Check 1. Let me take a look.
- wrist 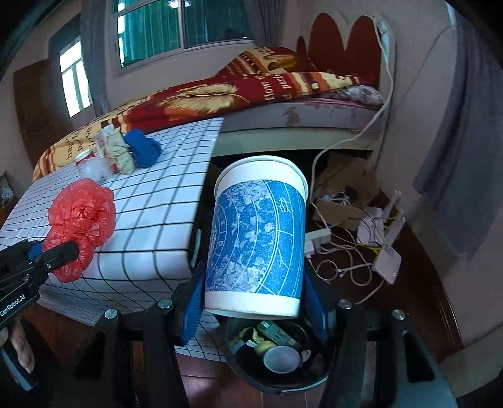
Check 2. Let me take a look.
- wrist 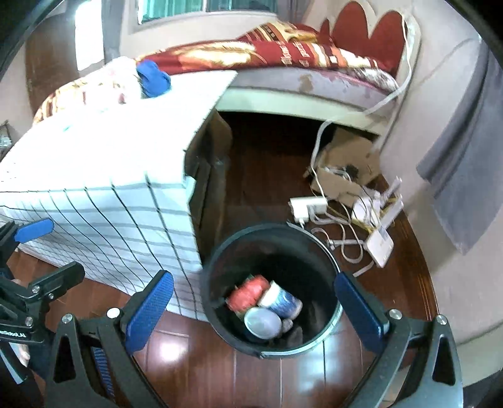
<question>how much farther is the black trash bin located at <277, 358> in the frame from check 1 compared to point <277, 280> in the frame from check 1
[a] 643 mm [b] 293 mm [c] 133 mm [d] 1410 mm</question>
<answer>b</answer>
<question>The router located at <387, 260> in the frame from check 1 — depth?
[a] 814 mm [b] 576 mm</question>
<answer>b</answer>
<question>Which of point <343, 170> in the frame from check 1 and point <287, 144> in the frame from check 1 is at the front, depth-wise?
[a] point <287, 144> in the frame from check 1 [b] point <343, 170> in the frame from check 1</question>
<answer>a</answer>
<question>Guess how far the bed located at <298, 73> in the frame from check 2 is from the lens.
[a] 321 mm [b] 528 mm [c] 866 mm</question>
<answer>b</answer>
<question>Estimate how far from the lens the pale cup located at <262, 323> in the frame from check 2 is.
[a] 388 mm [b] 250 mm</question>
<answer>a</answer>
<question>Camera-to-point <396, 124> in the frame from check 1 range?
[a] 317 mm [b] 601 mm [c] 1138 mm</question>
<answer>b</answer>
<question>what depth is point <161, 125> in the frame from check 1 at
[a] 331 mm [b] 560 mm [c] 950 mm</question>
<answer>b</answer>
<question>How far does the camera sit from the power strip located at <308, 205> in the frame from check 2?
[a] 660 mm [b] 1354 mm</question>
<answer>a</answer>
